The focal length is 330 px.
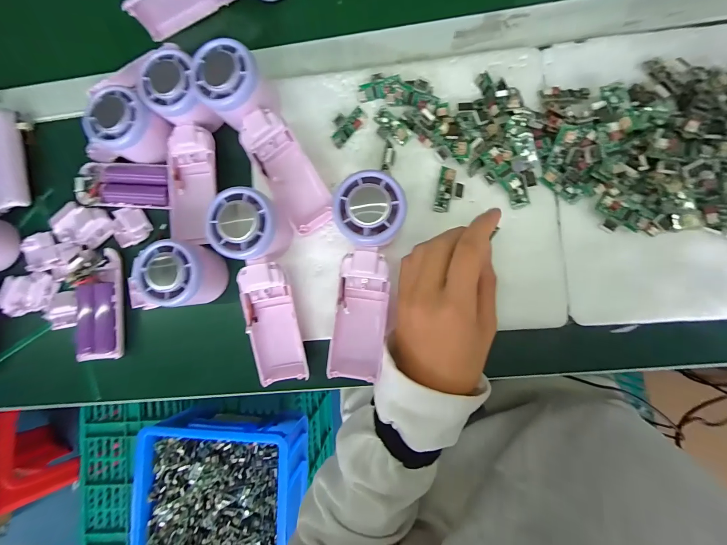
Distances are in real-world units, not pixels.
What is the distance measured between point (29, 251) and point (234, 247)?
0.238 metres

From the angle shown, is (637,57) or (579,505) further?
(637,57)

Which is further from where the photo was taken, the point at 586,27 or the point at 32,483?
the point at 32,483

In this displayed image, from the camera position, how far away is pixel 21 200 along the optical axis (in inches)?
12.93

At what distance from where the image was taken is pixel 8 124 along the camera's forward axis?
333mm

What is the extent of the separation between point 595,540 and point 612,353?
0.237 m

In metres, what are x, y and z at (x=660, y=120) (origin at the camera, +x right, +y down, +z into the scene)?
(0.227, -0.116, 0.252)

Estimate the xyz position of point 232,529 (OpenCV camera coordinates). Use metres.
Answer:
(-0.215, 0.422, 0.541)

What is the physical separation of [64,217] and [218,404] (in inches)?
16.78

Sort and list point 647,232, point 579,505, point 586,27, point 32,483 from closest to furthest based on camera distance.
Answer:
point 579,505, point 647,232, point 586,27, point 32,483

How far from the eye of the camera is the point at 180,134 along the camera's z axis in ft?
1.001

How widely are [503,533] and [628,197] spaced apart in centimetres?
28.3

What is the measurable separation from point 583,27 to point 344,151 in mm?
245

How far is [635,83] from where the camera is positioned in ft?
0.929

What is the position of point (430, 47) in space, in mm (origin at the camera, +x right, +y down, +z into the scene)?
(64, -218, 319)

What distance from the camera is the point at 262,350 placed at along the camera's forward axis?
0.290 m

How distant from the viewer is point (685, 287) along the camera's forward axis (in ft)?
0.903

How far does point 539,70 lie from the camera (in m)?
0.294

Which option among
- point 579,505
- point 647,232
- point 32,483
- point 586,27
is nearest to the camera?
point 579,505

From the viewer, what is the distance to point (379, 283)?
10.74 inches

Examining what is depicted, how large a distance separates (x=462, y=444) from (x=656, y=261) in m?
0.254

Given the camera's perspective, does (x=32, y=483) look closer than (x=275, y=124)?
No

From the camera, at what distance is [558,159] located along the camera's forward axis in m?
0.274
